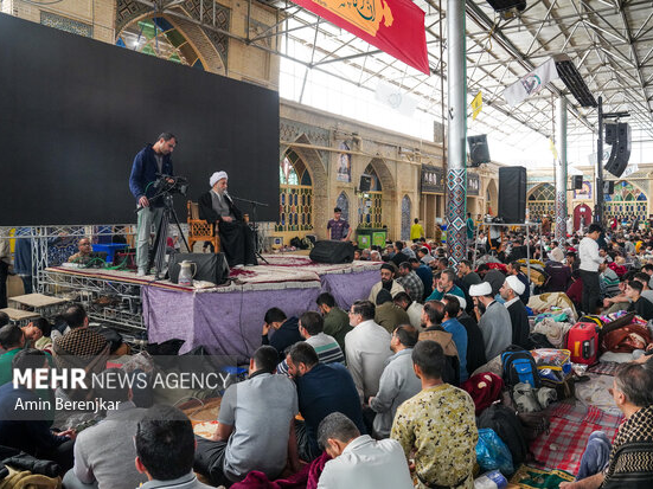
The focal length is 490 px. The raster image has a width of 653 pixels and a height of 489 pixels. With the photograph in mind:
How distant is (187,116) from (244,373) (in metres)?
4.83

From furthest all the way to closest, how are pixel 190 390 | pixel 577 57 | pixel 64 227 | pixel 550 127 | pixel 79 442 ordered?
pixel 550 127
pixel 577 57
pixel 64 227
pixel 190 390
pixel 79 442

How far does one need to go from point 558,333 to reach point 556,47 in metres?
12.0

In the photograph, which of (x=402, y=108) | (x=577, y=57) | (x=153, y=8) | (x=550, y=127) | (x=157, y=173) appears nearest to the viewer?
(x=157, y=173)

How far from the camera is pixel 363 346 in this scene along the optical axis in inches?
132

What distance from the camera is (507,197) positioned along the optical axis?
28.0 ft

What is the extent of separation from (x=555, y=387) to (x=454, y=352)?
46.7 inches

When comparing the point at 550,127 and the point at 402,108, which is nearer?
the point at 402,108

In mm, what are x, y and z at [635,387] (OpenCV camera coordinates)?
(1250, 579, 1943)

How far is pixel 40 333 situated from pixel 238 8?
793cm

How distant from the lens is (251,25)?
9.94 metres

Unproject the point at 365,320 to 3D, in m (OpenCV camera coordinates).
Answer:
(0.28, 0.54, 3.50)

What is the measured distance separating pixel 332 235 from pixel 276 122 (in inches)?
96.0

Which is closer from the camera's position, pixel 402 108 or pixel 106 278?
pixel 106 278

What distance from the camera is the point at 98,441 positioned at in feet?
6.51

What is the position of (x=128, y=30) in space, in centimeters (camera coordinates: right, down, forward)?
(-327, -355, 821)

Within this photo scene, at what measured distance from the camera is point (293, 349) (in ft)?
8.61

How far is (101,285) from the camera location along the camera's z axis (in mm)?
5330

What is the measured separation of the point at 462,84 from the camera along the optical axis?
7459mm

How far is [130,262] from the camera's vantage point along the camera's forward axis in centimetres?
591

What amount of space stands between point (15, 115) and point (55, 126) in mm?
431

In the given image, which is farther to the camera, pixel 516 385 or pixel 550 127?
pixel 550 127

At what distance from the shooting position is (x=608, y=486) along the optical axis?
1869 mm
